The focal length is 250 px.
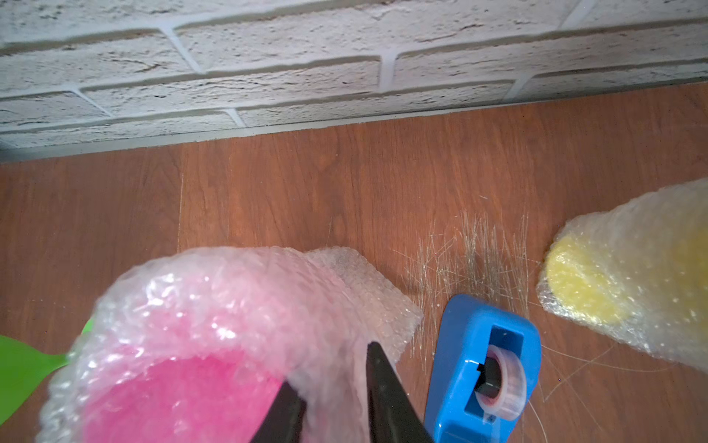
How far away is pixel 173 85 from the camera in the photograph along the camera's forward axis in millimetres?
246

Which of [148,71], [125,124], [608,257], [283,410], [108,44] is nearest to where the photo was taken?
[283,410]

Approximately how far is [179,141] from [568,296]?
433 mm

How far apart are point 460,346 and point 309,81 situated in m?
0.257

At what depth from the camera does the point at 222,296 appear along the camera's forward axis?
80 millimetres

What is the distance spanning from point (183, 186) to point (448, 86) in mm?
311

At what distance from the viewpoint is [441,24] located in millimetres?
197

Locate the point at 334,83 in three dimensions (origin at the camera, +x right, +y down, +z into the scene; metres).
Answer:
(-0.008, -0.126, 0.249)

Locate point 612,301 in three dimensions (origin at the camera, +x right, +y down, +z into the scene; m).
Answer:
(0.214, 0.062, 0.196)

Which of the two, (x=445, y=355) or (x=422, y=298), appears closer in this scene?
(x=445, y=355)

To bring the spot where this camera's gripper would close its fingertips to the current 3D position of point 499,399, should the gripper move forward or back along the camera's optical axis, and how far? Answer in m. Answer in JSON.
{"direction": "forward", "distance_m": 0.074}

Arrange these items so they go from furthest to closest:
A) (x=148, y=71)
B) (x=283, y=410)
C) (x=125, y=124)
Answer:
(x=125, y=124)
(x=148, y=71)
(x=283, y=410)

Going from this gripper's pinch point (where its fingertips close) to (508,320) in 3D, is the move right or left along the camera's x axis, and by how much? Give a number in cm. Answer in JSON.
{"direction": "right", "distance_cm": 12.3}

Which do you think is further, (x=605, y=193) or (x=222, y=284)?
(x=605, y=193)

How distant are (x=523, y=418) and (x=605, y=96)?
0.302 meters

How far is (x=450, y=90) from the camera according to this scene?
10.36 inches

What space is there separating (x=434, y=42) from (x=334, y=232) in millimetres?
183

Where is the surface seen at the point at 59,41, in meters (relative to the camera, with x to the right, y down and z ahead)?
(-0.229, -0.132, 0.200)

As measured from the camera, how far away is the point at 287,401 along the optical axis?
0.223ft

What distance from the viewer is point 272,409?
0.220ft

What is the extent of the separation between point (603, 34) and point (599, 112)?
0.075m

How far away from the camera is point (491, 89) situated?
0.266 m

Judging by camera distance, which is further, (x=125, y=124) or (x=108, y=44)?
(x=125, y=124)

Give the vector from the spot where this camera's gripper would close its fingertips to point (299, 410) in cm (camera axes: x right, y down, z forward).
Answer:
(-1.2, -0.3, -3.0)

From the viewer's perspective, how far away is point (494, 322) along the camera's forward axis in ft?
0.606

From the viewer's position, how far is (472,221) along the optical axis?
246 mm

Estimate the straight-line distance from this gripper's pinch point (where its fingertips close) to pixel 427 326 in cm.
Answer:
16.6
